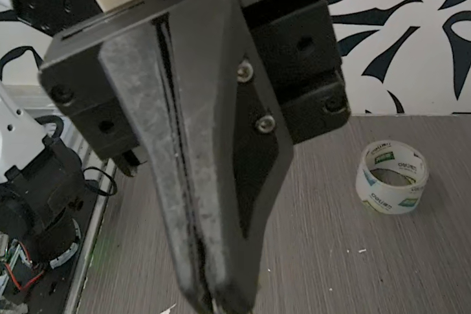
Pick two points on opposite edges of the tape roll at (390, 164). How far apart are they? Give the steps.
True size ≈ 10.2 cm
Opposite edges: (383, 213), (401, 142)
Size in pixels = √((401 - 383)² + (213 - 142)²) = 73 px
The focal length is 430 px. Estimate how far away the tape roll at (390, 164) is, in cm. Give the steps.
Distance = focal length · true size / size in pixels = 430 · 10.2 / 73 = 60.1 cm
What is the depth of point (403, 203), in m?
0.567
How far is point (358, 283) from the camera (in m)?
0.506
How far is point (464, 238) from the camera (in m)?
0.549
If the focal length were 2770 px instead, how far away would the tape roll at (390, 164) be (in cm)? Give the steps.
Distance = focal length · true size / size in pixels = 2770 · 10.2 / 73 = 387.0 cm
